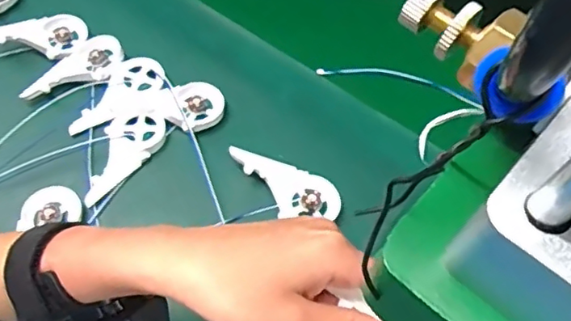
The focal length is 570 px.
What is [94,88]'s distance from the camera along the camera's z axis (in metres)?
0.483

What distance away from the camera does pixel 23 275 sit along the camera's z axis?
0.286m

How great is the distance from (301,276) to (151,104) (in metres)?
0.267

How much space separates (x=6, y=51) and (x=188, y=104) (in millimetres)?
183

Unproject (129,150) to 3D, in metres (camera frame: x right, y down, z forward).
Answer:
(-0.127, -0.008, 0.457)

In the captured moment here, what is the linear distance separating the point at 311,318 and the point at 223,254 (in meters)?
0.049

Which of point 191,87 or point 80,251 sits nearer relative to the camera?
point 80,251

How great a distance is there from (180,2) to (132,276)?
340 millimetres

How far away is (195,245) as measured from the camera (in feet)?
0.892

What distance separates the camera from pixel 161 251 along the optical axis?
27.1 centimetres

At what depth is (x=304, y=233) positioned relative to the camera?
0.270 meters

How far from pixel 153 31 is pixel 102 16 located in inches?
2.52

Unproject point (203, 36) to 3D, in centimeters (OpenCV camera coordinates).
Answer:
(-7.8, -11.8, 54.1)

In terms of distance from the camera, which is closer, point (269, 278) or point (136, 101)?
point (269, 278)

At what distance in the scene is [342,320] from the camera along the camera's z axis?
0.265 meters

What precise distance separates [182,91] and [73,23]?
13.8 centimetres

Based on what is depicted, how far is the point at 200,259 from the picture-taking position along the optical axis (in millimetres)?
267

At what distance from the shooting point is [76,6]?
22.76 inches

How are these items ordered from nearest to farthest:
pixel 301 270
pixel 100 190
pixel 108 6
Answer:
pixel 301 270
pixel 100 190
pixel 108 6

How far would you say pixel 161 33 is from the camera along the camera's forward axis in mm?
557

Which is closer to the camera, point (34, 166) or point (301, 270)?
point (301, 270)

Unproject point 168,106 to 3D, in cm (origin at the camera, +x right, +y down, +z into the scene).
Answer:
(-9.9, -4.6, 47.7)

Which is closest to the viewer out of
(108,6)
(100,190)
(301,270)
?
(301,270)
